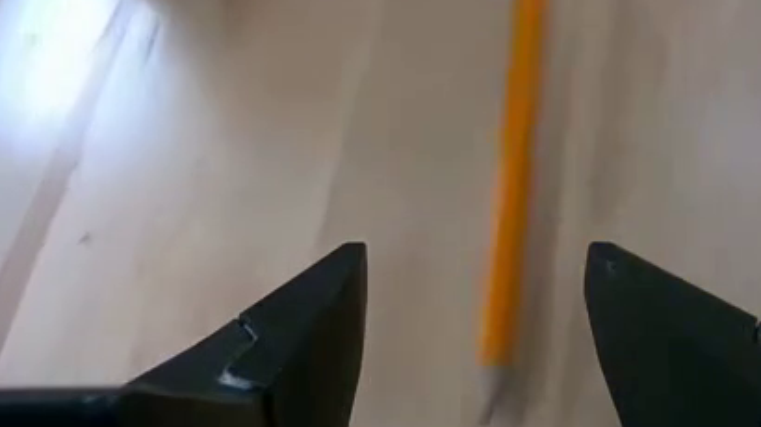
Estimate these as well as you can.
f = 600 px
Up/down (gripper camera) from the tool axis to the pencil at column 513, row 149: up
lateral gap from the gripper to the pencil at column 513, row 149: right 9 mm
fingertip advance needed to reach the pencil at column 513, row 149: 41 mm
